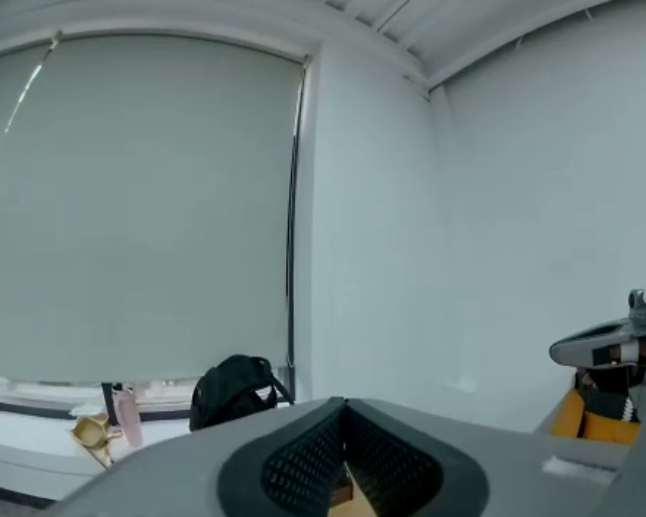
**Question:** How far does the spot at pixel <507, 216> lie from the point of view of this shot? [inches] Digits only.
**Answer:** 42.5

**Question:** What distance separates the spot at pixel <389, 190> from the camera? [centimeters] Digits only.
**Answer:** 119.8

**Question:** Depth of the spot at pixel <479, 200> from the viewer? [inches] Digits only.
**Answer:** 49.1

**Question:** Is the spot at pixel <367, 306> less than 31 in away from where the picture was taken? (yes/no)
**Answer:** No

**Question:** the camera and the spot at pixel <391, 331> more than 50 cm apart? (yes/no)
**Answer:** Yes

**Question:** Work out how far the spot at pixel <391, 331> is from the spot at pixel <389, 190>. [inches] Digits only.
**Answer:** 30.4

